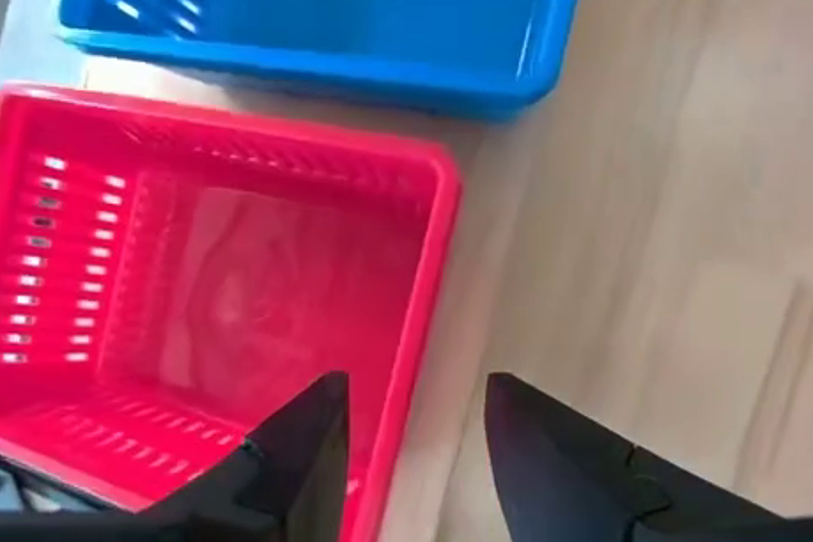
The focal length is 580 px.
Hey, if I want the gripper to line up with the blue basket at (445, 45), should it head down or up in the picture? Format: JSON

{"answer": "up"}

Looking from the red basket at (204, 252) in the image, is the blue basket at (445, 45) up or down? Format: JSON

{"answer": "up"}

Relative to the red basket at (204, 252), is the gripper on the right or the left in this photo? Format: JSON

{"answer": "right"}

